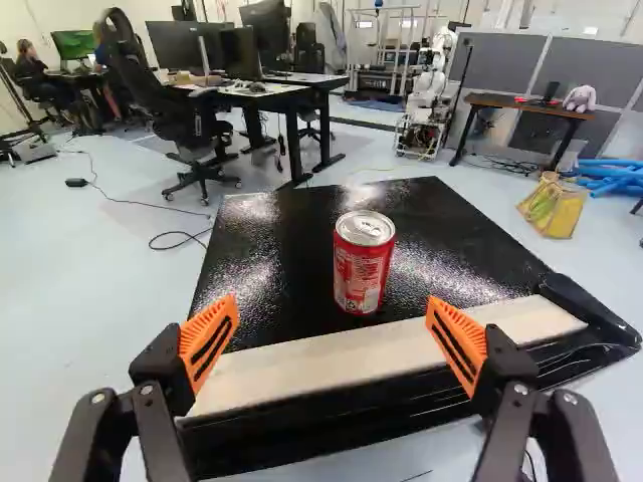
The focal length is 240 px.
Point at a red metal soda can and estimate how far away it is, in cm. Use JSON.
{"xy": [361, 265], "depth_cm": 21.9}
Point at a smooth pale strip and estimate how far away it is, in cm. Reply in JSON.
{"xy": [312, 359], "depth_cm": 23.3}
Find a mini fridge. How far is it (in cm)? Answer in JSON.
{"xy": [292, 241], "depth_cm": 37.7}
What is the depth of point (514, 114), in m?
2.576
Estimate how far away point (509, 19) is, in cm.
271.9
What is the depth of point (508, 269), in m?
0.324
